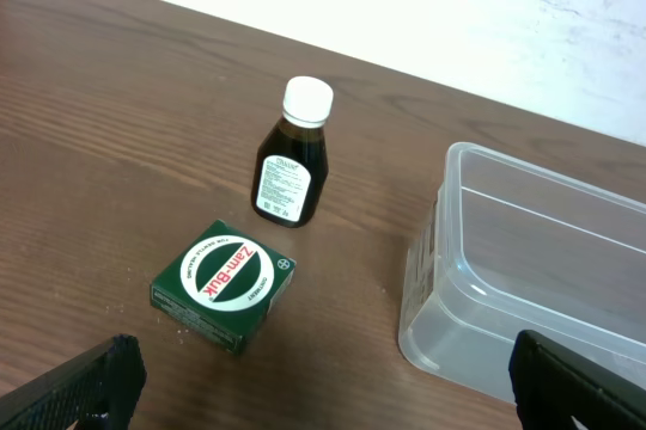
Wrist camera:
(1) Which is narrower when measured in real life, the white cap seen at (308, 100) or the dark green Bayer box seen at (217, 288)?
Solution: The white cap
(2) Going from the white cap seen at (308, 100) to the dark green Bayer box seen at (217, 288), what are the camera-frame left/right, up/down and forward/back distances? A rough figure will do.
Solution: 53 millimetres left, then 114 millimetres down, then 12 millimetres back
